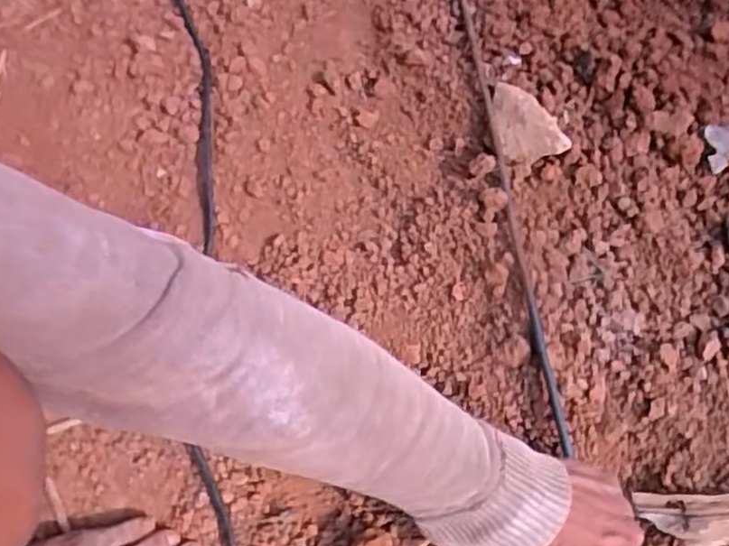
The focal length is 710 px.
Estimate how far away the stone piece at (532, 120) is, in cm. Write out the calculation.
Opposite edges: (499, 81), (533, 164)
Physical size ≈ 8.5 cm
Size in the image = √((533 - 499)² + (164 - 81)²) = 90 px
Distance = focal length · physical size / size in the image = 710 · 8.5 / 90 = 67.1 cm
